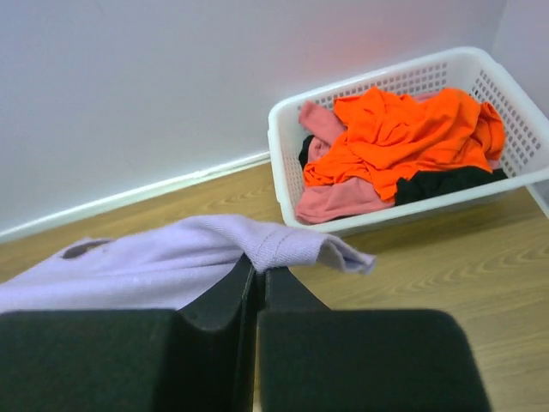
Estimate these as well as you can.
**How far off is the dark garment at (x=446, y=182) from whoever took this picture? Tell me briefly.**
Approximately 42.5 centimetres.

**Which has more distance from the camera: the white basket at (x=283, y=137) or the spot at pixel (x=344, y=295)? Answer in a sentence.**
I'd go with the white basket at (x=283, y=137).

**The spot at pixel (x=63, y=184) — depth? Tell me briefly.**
Estimated at 67.5 centimetres.

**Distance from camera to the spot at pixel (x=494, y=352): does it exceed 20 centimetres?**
Yes.

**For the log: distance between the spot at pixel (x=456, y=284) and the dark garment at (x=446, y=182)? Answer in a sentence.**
My estimate is 13.6 centimetres.

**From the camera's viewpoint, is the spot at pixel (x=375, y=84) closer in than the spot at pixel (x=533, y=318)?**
No.

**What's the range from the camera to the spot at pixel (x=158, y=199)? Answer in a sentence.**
The depth is 68.0 centimetres.

